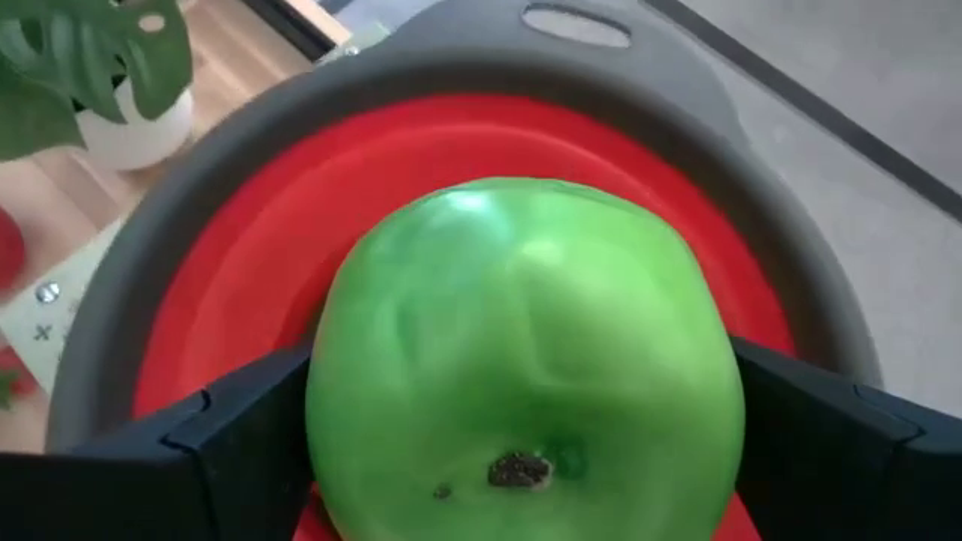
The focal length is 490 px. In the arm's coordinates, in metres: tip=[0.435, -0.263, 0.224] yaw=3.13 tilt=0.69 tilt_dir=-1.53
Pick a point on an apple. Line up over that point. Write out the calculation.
Apple: at (517, 353)
Going straight down, the gripper lands at: (525, 349)
Offset right in the picture ≈ -0.003 m
Offset up in the picture ≈ -0.007 m
Picture right, in the arm's axes = (cos(yaw), sin(yaw)) = (cos(3.13), sin(3.13)) = (-1.000, 0.012)
Picture up, in the arm's axes = (-sin(yaw), cos(yaw)) = (-0.012, -1.000)
Move = offset right · picture right + offset up · picture up = -0.003 · (-1.000, 0.012) + (-0.007) · (-0.012, -1.000) = (0.003, 0.007) m
Target = tip + move = (0.435, -0.263) + (0.003, 0.007) = (0.438, -0.256) m
Length of the move = √(0.003² + 0.007²) = 0.008 m
Already lined up (within 0.02 m)? 0.008 < 0.02, so yes
